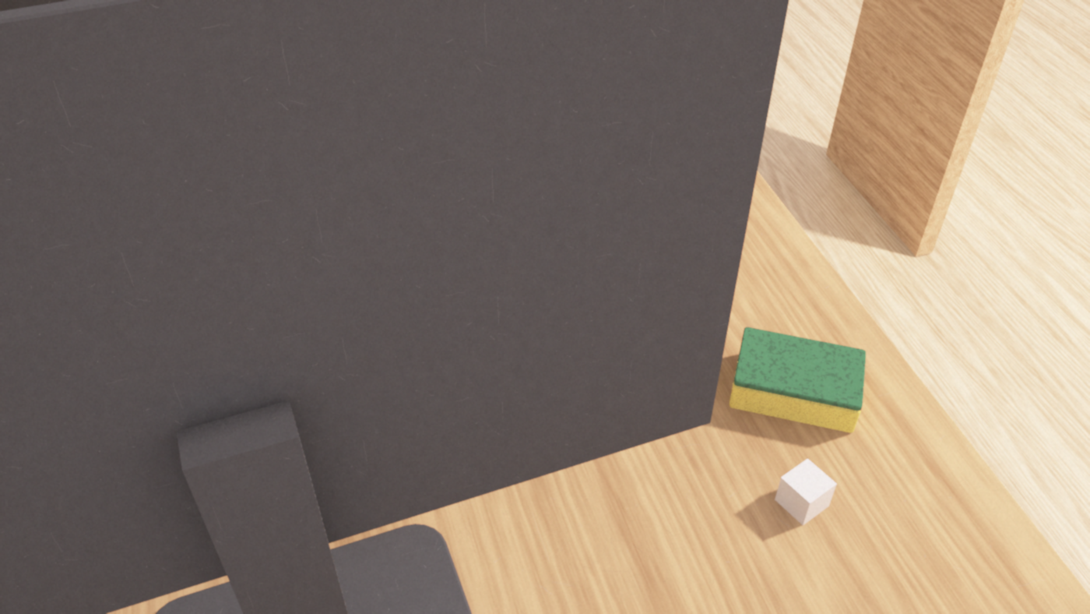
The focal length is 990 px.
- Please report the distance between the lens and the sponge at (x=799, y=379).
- 831mm.
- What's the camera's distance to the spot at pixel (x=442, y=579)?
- 725mm.
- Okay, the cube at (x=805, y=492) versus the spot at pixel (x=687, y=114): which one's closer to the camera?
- The spot at pixel (x=687, y=114).
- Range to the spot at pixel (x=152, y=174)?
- 387mm.
